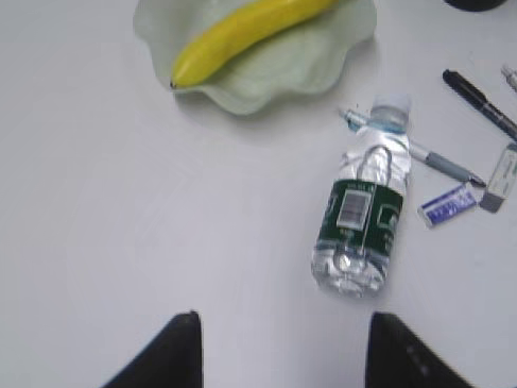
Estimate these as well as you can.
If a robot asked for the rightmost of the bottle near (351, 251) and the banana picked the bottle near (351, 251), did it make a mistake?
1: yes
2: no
2
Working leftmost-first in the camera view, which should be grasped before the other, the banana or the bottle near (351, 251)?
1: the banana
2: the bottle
1
